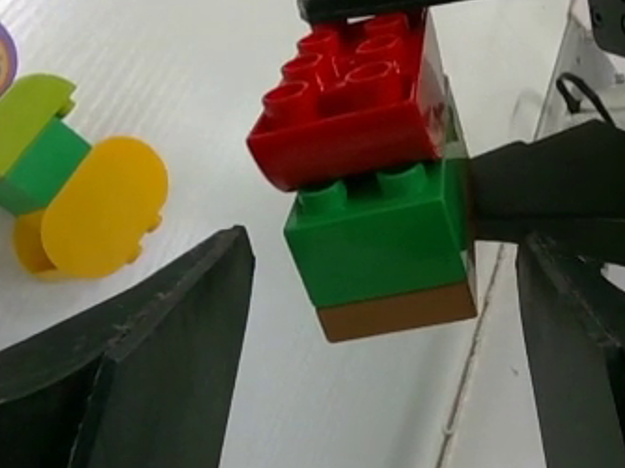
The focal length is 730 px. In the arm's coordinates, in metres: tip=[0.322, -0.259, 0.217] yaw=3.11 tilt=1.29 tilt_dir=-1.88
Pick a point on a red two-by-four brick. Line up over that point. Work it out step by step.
Red two-by-four brick: pixel (355, 107)
Going straight down, the gripper lands at: (380, 246)
Error right in the picture: about -0.019 m
Error up in the picture: about 0.021 m
Picture right, in the arm's axes = (cos(yaw), sin(yaw)) = (cos(3.11), sin(3.11)) = (-1.000, 0.032)
Picture up, in the arm's axes = (-sin(yaw), cos(yaw)) = (-0.032, -1.000)
Move = error right * picture right + error up * picture up = -0.019 * (-1.000, 0.032) + 0.021 * (-0.032, -1.000) = (0.018, -0.022) m
Target = tip + move = (0.322, -0.259) + (0.018, -0.022) = (0.340, -0.281) m
Length of the move = sqrt(0.018^2 + (-0.022)^2) = 0.028 m
Lined up before the move (within 0.02 m)? 0.028 >= 0.02, so no
